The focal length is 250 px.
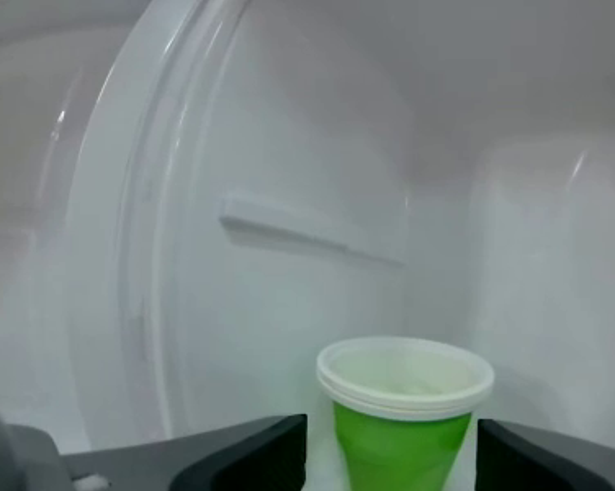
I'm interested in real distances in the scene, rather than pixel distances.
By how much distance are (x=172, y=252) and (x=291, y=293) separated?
57 mm

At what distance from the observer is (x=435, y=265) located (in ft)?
0.528

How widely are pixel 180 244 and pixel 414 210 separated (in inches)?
6.15

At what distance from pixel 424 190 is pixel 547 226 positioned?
9.3 centimetres

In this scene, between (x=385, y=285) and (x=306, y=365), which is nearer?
(x=306, y=365)

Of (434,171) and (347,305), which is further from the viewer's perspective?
(434,171)

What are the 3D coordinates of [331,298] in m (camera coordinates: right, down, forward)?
(0.013, 0.030, 0.139)

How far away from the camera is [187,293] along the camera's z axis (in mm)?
101

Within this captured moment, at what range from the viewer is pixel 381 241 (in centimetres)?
16.5

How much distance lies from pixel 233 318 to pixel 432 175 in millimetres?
167

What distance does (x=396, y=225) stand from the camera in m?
0.175

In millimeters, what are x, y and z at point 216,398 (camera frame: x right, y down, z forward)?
(-44, 65, 100)

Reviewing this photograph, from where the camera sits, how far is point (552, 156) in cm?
11.3

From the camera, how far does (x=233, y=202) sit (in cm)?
11.5

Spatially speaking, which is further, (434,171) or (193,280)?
(434,171)

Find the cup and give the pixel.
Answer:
(399, 445)

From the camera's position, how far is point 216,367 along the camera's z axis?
0.337 ft

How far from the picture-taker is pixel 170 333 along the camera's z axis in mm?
96
